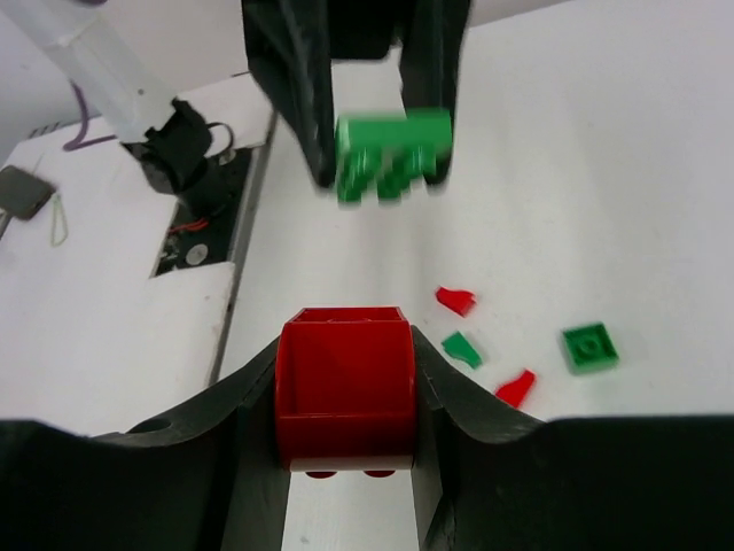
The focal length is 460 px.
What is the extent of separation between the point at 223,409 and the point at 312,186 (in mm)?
510

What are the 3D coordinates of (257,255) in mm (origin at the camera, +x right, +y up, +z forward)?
(-133, 28, 538)

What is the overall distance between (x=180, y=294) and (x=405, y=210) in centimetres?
28.5

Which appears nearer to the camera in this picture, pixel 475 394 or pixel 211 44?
pixel 475 394

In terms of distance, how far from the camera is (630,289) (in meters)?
0.375

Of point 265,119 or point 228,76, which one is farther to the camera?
point 228,76

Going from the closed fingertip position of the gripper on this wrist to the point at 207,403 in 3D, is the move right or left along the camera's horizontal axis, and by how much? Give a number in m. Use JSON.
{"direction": "left", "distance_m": 0.026}

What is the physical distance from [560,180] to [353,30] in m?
0.336

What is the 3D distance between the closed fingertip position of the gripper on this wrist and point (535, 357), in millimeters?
267

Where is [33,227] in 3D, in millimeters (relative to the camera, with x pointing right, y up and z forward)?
(-553, 84, 738)

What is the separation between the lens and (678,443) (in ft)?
0.108

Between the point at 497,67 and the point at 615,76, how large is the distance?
0.463ft

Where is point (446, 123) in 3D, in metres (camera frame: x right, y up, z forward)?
(0.022, 0.044, 0.127)

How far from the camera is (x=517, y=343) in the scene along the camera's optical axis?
38.2 cm

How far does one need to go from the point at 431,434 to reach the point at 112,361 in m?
0.540

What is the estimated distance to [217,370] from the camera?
471mm

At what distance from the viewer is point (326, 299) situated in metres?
0.471

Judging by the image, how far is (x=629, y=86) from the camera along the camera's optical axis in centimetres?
49.0

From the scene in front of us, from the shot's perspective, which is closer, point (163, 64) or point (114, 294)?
point (114, 294)

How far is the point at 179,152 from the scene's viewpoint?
49.7 centimetres

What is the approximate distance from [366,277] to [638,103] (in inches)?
13.42

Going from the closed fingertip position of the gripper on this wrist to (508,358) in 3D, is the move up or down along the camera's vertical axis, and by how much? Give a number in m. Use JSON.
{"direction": "down", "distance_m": 0.047}

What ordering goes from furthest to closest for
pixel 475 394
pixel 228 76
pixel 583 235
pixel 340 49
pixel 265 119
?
pixel 228 76 > pixel 265 119 > pixel 583 235 > pixel 340 49 > pixel 475 394

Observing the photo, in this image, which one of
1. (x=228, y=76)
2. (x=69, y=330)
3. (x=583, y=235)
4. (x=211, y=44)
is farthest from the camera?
(x=228, y=76)

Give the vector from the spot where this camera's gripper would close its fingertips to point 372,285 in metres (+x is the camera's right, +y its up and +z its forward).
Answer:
(0.008, 0.013, 0.313)

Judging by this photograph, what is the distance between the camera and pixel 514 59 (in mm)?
574

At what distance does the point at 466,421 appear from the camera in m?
0.073
